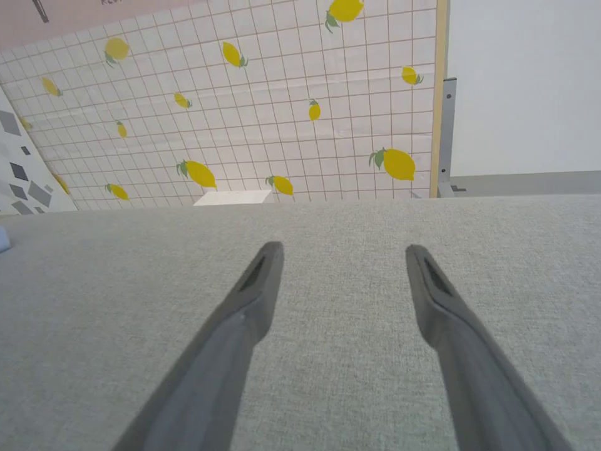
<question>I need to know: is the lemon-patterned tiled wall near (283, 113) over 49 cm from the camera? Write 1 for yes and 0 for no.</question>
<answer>1</answer>
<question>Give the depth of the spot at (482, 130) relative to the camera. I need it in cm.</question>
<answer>~83.8 cm</answer>
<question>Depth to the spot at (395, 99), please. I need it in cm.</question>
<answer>~70.2 cm</answer>
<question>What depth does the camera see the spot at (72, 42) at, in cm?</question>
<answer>~85.3 cm</answer>
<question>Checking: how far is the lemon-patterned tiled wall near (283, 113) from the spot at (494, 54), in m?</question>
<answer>~0.565 m</answer>
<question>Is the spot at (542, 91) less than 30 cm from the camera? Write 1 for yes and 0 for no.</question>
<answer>0</answer>
